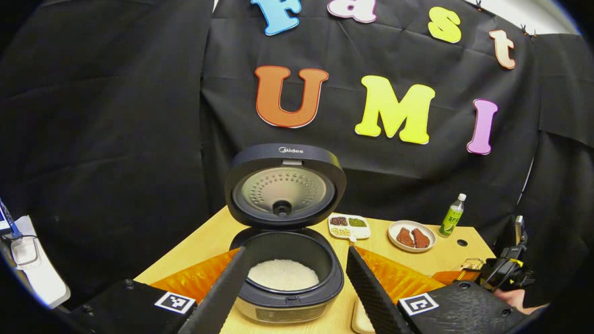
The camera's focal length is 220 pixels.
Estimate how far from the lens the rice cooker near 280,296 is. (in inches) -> From the look of it, the rice cooker near 280,296 is 11.4 in from the camera.
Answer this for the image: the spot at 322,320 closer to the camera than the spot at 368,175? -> yes
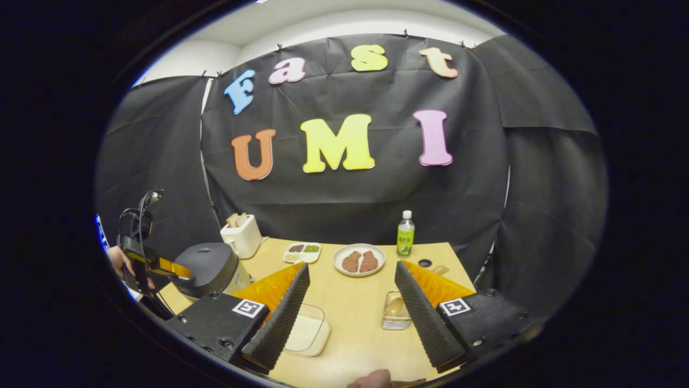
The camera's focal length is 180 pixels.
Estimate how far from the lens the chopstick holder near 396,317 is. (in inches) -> From the look of it, the chopstick holder near 396,317 is 11.5 in from the camera.
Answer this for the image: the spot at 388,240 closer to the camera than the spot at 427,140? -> no
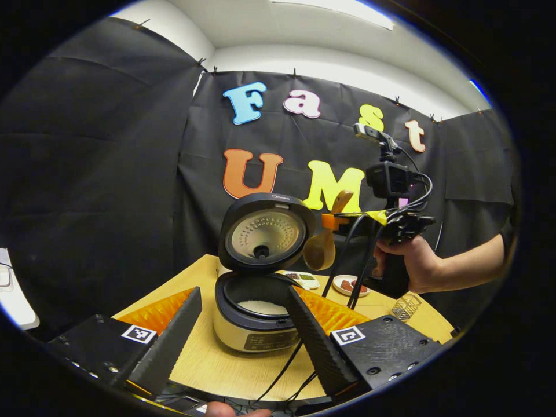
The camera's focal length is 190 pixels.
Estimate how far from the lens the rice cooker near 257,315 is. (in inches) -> From the look of it, the rice cooker near 257,315 is 10.9 in from the camera.
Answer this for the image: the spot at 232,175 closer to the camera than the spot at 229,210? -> no
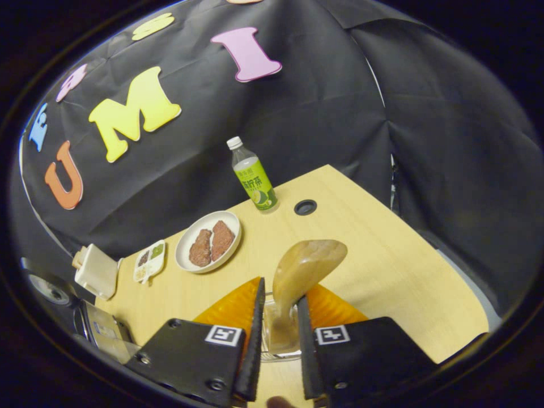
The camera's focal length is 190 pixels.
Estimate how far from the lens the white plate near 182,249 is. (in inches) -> From the look of it, the white plate near 182,249 is 17.1 in from the camera.
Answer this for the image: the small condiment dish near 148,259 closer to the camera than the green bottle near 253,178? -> no
